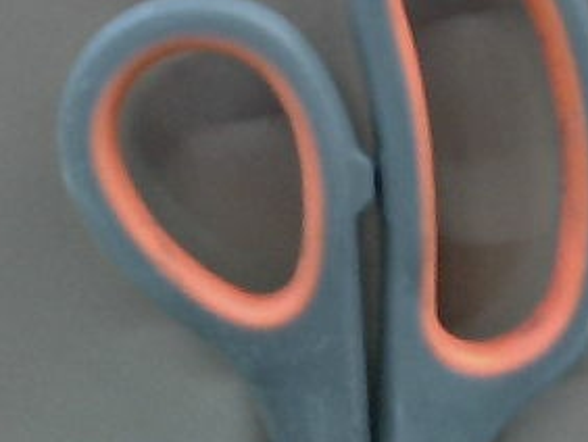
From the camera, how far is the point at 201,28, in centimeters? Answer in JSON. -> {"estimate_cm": 14.5}
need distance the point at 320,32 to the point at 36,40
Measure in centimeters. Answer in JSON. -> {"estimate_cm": 4.6}
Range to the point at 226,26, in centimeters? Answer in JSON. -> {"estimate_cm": 14.4}
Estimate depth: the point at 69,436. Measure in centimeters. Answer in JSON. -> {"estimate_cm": 17.0}
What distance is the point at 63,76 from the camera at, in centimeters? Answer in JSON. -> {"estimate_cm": 15.8}
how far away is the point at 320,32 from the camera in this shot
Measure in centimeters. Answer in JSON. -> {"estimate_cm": 15.4}
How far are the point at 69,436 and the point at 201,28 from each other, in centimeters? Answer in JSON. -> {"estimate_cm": 7.5}
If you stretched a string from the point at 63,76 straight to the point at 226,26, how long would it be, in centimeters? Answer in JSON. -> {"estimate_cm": 3.1}
